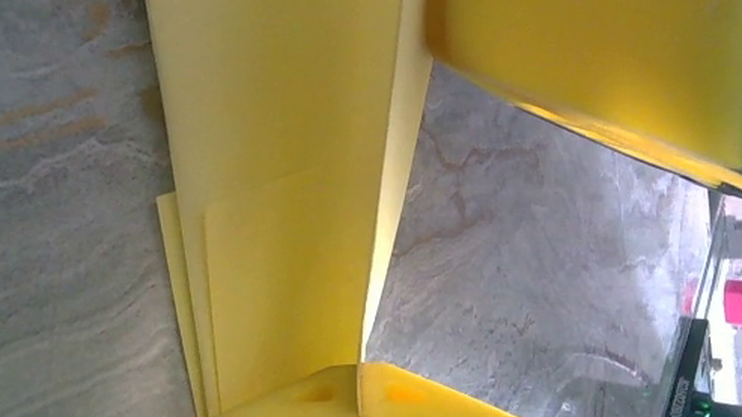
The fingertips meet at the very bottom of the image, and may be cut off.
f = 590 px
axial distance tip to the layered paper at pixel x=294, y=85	19 millimetres
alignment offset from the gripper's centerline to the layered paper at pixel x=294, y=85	10 millimetres left, 45 millimetres up
